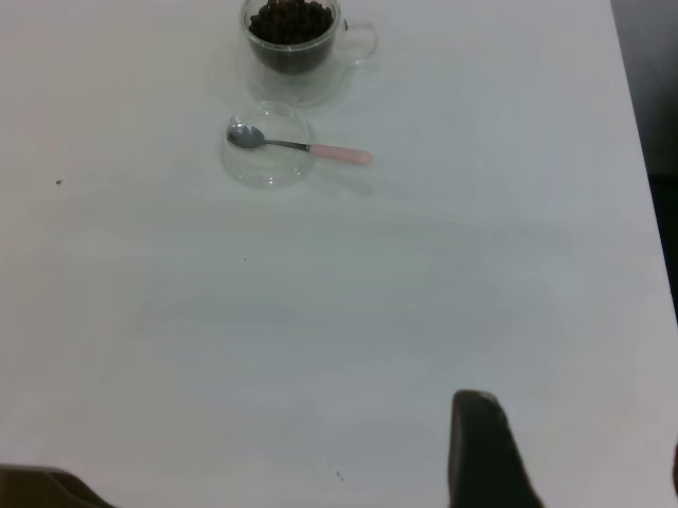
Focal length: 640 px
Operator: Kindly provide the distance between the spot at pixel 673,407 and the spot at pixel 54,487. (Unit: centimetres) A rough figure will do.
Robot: 43
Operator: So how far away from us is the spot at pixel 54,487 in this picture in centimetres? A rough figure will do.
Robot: 44
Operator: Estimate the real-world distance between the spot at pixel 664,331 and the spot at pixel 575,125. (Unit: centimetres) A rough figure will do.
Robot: 20
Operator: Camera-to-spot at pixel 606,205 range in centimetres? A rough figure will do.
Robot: 54
